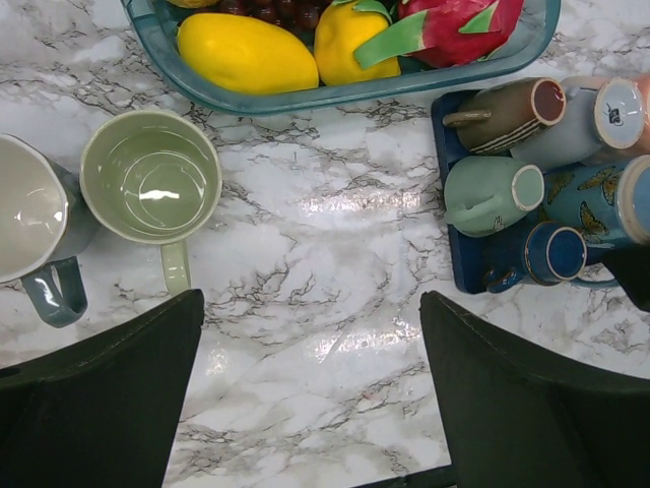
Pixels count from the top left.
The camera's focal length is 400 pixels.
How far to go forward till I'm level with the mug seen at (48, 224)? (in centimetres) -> 13.6 cm.
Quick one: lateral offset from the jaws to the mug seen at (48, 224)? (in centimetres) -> 21.7 cm to the left, more or less.
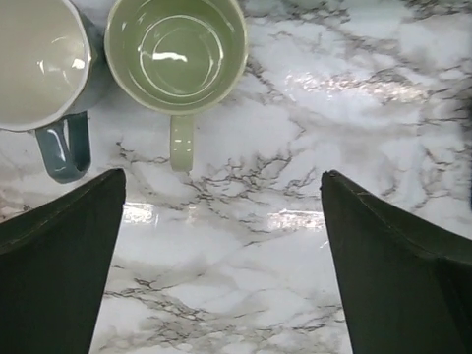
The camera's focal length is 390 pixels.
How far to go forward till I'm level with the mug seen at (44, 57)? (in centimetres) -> 15.0 cm.
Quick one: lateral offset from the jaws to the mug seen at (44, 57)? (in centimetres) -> 14.2 cm to the left, more or less.
